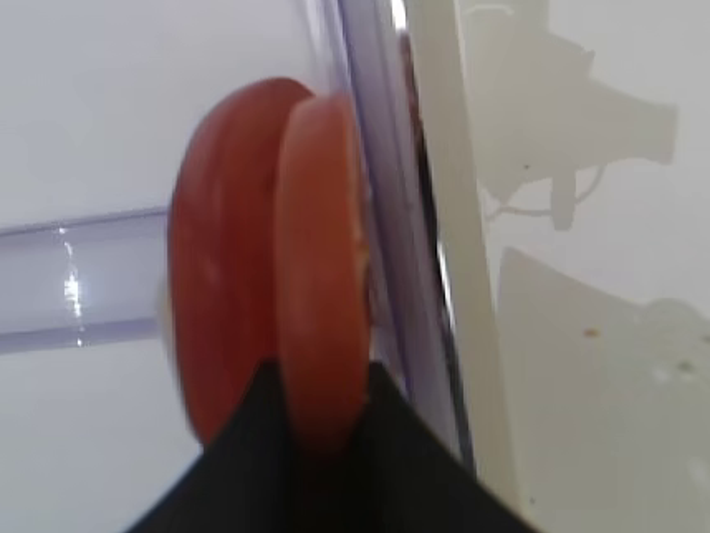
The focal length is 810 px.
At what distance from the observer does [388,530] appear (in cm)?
7.5

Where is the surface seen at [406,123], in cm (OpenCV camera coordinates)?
(1.1, -3.2, 18.1)

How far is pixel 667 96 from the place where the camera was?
6.85 inches

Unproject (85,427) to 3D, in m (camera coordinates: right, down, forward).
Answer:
(-0.078, 0.046, 0.233)

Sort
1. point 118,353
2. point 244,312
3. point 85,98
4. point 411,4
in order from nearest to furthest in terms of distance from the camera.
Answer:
point 244,312, point 411,4, point 85,98, point 118,353

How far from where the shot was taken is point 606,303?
0.195 metres

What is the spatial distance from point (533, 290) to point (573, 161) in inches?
1.29

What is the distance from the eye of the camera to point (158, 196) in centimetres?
20.2

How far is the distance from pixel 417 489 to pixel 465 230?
11.3 cm

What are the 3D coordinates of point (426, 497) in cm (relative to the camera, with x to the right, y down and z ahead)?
(0.7, 2.2, 8.1)

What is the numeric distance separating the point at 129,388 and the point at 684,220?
149 mm

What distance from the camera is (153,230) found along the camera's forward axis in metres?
0.206

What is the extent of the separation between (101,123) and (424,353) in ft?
0.317

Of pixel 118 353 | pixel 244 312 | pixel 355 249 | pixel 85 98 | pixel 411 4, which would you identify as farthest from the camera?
pixel 118 353

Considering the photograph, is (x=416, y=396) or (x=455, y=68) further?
(x=416, y=396)

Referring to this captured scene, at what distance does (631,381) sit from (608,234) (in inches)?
1.52

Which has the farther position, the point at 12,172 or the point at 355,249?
the point at 12,172

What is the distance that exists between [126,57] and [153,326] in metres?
0.072

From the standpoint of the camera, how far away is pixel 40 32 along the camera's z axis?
189 millimetres

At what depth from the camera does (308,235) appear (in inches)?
3.83

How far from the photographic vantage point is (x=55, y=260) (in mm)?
213

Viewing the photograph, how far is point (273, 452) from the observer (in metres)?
0.090

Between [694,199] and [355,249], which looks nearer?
[355,249]
